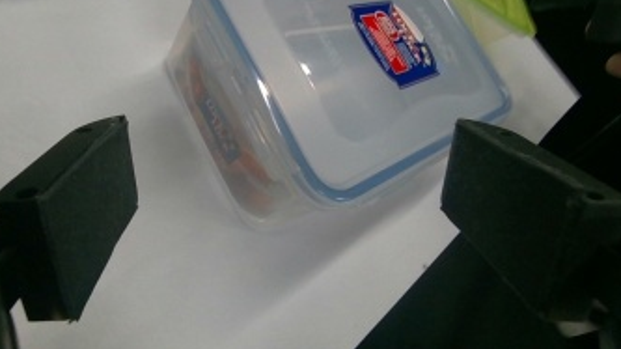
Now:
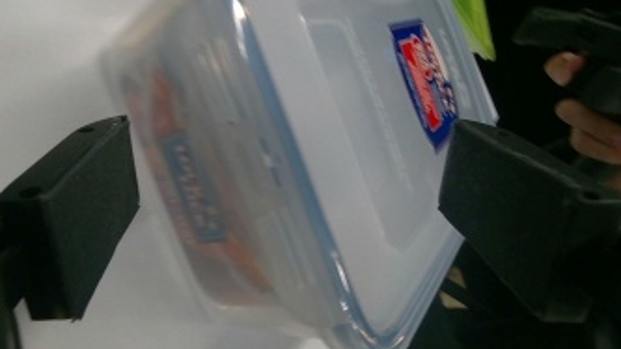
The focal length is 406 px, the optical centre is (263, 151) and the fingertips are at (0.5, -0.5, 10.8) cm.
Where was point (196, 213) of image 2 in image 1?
[223, 143]
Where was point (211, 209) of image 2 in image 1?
[230, 136]
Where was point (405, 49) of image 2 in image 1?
[367, 20]
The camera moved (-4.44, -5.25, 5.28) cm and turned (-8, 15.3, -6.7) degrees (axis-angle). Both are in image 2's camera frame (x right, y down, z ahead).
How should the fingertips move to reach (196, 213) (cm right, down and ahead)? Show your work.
Match in image 1: (223, 143)
Lens distortion: small
With the camera's turn undone = (223, 143) rotated by (8, -15.3, 6.7) degrees = (111, 71)
Parallax in y = 71 - 213 = -142 px
Pixels from centre = 71 - 151 = -80 px
Depth = (focal length * move down - pixels from centre * move ahead) / parallax = (406 * (-5.25) - (-80) * 5.28) / (-142) = (-2131.5 - (-422.4)) / (-142) = -1709.1 / (-142) = 12.0 cm
Right of the camera = (x - centre x) * depth / focal length = (196 - 263) * 12.0 / 406 = -2.0 cm
Down from the camera = (y - centre y) * depth / focal length = (213 - 151) * 12.0 / 406 = 1.8 cm
Offset = (right, down, depth) - fingertips = (-2.0, 1.8, 12.0) - (0.5, -0.5, 10.8) = (-2.5, 2.3, 1.2) cm
Between the fingers? no
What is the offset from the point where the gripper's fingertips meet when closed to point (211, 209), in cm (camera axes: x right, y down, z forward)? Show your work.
Match in image 1: (230, 136)
Lens distortion: small
With the camera's turn undone = (230, 136) rotated by (8, -15.3, 6.7) degrees = (120, 65)
Parallax in y = 65 - 209 = -144 px
Pixels from centre = 65 - 151 = -86 px
Depth = (focal length * move down - pixels from centre * move ahead) / parallax = (406 * (-5.25) - (-86) * 5.28) / (-144) = (-2131.5 - (-454.08)) / (-144) = -1677.42 / (-144) = 11.6 cm
Right of the camera = (x - centre x) * depth / focal length = (211 - 263) * 11.6 / 406 = -1.5 cm
Down from the camera = (y - centre y) * depth / focal length = (209 - 151) * 11.6 / 406 = 1.7 cm
Offset = (right, down, depth) - fingertips = (-1.5, 1.7, 11.6) - (0.5, -0.5, 10.8) = (-2.0, 2.2, 0.8) cm
Between the fingers? no
